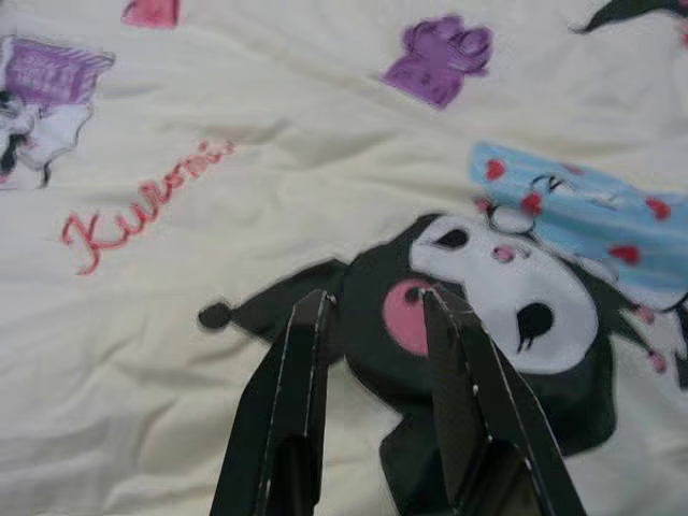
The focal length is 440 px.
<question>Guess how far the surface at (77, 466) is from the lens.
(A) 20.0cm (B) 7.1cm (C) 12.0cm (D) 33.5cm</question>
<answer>(A)</answer>
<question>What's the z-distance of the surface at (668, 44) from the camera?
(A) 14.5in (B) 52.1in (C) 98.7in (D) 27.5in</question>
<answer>(A)</answer>
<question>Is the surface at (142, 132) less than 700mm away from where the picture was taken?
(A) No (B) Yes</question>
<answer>(B)</answer>
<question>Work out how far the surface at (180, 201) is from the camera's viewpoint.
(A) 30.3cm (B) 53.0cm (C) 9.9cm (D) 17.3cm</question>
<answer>(A)</answer>
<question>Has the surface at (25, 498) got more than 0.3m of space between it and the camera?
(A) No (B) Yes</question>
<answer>(A)</answer>
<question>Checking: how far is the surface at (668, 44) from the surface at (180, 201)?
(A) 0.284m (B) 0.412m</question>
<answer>(B)</answer>
